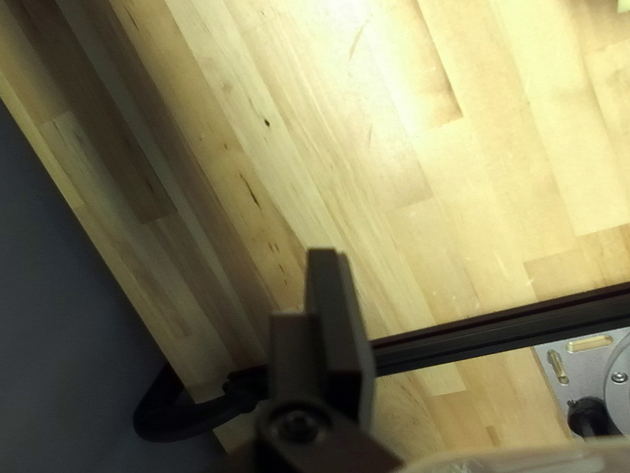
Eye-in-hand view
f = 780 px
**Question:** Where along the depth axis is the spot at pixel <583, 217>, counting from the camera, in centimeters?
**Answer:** 49.1

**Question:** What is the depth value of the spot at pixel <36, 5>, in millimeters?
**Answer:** 509

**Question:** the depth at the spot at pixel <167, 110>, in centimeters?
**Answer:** 52.3

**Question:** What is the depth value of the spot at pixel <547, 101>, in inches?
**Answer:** 18.2

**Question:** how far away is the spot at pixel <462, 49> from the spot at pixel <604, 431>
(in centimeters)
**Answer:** 28.4

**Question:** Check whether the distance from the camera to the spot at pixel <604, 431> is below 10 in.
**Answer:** no

